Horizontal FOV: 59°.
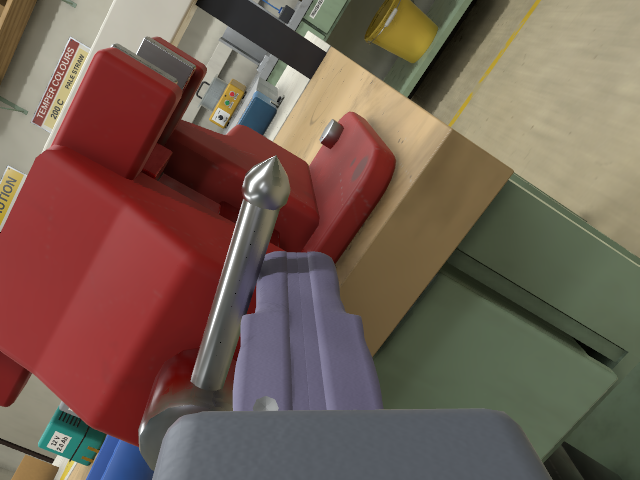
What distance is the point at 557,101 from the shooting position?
181.7 cm

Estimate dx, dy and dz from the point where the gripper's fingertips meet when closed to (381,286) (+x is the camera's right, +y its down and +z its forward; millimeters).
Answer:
(35, 10, 90)

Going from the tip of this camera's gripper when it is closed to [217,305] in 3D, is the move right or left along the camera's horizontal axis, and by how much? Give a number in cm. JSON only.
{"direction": "left", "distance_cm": 2.0}

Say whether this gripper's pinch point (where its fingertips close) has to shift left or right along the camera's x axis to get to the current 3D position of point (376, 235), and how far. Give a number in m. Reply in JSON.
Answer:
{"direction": "right", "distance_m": 0.032}

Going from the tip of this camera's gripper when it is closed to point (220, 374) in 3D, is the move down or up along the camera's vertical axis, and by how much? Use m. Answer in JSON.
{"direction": "down", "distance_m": 0.027}

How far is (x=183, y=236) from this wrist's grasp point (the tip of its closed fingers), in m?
0.04

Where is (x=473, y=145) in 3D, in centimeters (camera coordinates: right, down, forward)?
(6.4, -3.9, 23.6)

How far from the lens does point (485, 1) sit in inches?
116.05

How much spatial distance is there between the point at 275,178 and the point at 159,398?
7.2 cm

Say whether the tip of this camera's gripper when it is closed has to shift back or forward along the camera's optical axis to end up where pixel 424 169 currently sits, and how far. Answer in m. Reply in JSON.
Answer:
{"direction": "forward", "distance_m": 0.070}

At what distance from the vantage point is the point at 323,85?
617 mm

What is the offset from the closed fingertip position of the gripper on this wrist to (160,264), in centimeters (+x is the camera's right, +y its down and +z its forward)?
(-4.2, -0.4, 0.5)

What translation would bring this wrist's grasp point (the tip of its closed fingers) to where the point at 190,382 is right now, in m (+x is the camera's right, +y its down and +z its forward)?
(-0.030, 0.029, -0.007)

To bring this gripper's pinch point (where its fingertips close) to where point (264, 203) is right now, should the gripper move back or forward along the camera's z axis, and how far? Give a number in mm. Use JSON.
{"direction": "back", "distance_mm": 29}

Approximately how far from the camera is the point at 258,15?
714 millimetres

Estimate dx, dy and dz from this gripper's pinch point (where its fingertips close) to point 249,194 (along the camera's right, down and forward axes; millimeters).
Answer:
(-10, -22, -29)

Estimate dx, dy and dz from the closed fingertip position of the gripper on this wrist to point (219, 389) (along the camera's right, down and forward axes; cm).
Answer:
(-2.2, 3.2, -0.6)

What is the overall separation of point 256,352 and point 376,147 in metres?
0.17

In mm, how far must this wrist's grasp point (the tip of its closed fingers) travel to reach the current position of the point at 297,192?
132
